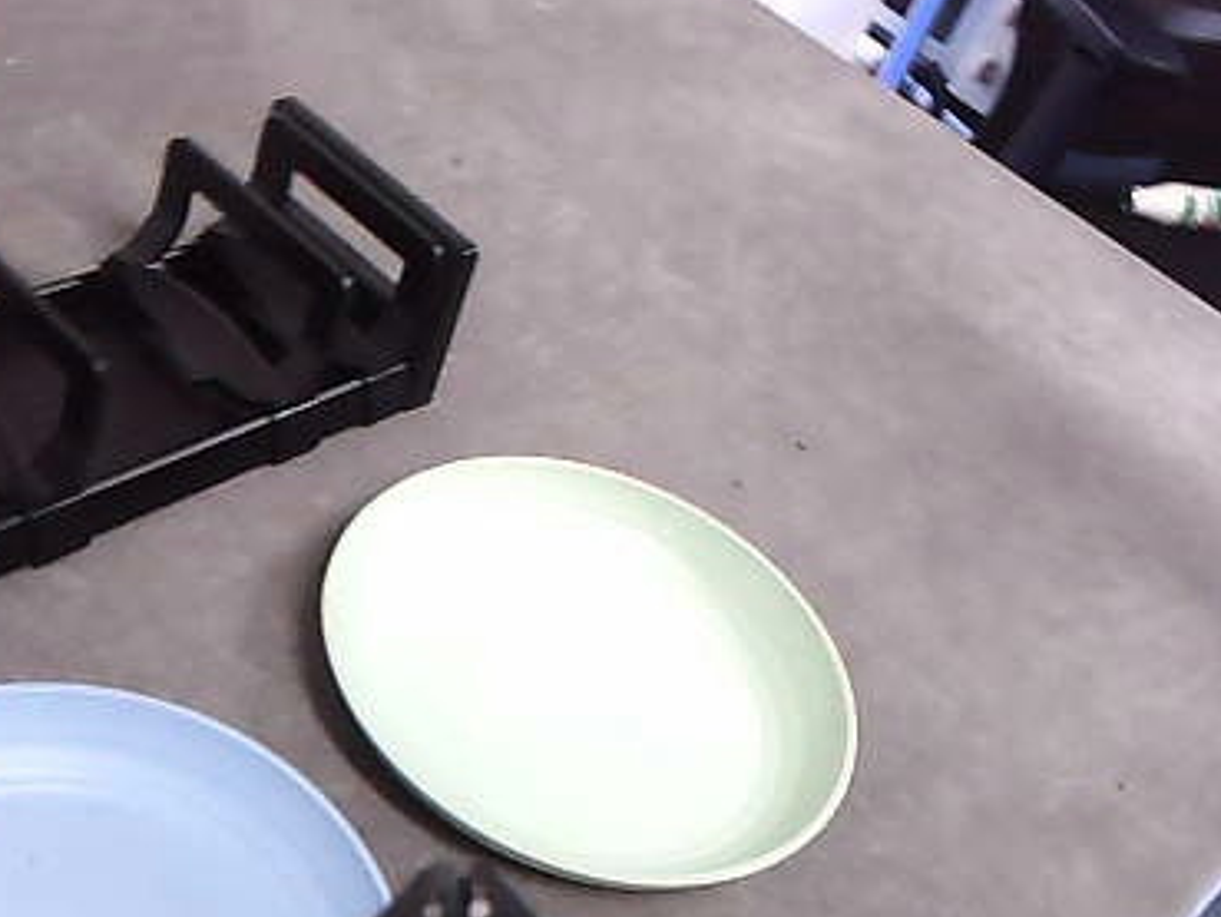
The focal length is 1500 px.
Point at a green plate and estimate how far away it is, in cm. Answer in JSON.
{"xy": [597, 676], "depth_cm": 56.0}
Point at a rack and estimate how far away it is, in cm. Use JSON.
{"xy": [249, 336], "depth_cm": 61.6}
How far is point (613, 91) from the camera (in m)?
0.897
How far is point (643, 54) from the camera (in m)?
0.944
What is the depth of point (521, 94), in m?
0.866
